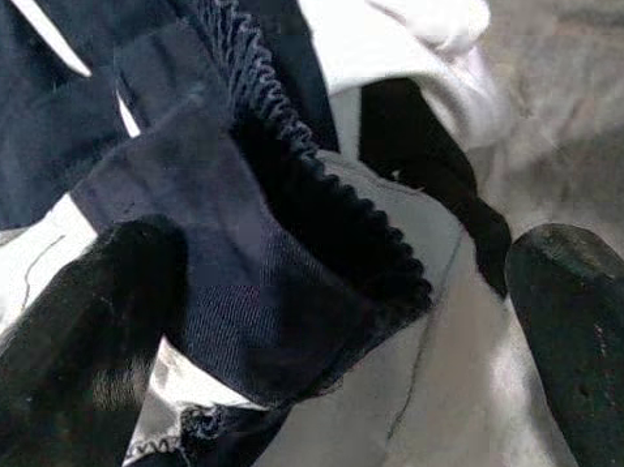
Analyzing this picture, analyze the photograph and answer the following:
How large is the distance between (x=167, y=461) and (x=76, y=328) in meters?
0.065

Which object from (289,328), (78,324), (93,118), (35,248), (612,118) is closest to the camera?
(78,324)

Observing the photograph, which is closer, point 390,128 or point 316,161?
point 316,161

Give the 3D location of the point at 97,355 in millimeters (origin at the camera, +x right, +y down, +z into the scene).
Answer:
(-28, 16, 69)

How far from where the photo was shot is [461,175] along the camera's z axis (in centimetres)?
23.6

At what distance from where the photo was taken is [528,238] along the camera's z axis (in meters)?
0.095

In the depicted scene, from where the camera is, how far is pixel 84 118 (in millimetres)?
174

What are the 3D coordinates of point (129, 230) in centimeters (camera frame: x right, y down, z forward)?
(-3.0, -0.1, 8.7)

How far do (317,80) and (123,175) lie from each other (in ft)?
0.299

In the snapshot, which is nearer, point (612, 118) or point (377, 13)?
point (377, 13)

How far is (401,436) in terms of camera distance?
0.450ft

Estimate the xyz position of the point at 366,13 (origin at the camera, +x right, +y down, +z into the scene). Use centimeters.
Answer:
(2.0, -8.2, 19.5)

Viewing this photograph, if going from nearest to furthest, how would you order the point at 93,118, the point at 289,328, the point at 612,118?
the point at 289,328 < the point at 93,118 < the point at 612,118

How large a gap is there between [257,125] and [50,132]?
10.6cm

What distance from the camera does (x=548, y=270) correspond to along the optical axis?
87mm

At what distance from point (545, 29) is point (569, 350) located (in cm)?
91.2

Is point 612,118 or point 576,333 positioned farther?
point 612,118

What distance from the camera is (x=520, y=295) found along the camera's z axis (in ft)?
0.319

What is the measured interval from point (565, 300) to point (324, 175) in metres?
0.044

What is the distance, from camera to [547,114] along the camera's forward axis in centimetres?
79.6

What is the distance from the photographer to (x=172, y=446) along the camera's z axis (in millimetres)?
116

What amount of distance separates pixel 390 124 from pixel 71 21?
0.116m

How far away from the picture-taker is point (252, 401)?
9.5cm
